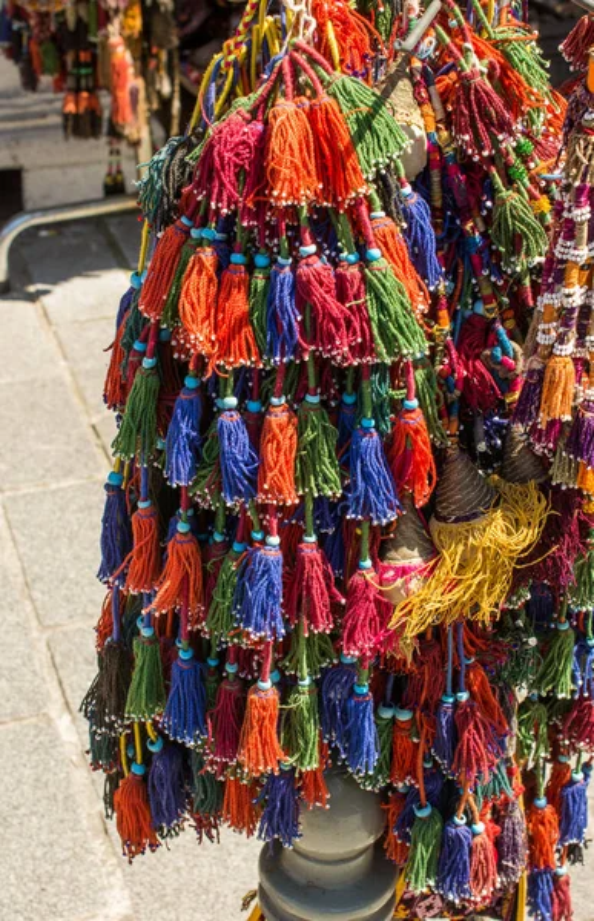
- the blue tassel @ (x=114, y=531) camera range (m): 1.32
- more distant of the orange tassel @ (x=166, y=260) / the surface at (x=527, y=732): surface at (x=527, y=732)
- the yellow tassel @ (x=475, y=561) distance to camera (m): 1.24
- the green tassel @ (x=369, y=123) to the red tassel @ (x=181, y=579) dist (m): 0.34
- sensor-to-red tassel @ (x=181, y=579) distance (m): 1.26
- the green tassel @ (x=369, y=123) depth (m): 1.14
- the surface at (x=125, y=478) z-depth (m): 1.31
